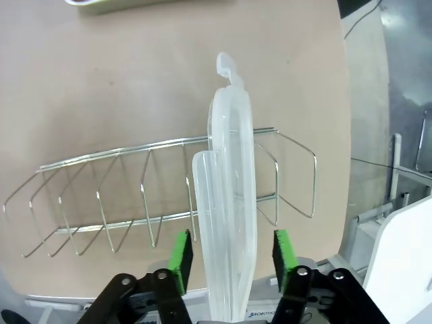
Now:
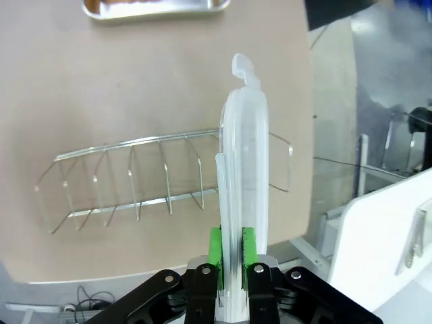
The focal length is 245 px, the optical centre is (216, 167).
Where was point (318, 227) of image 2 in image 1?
[348, 231]
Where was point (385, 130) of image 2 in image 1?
[419, 129]
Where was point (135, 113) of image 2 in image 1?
[131, 116]
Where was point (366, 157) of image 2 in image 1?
[399, 157]
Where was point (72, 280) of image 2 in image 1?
[73, 296]
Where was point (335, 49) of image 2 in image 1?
[366, 43]
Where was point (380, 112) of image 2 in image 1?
[413, 110]
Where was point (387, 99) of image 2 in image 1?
[419, 96]
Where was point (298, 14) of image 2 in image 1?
out of view
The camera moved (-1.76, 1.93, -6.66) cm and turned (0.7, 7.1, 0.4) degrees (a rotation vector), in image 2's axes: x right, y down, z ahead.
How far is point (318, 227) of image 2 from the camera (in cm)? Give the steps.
Match in image 1: (348, 231)
Lens distortion: too large to triangulate
Depth ≈ 166.6 cm
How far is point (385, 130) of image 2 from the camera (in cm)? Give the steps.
Match in image 1: (419, 129)
Lens distortion: too large to triangulate
Depth ≈ 166.5 cm
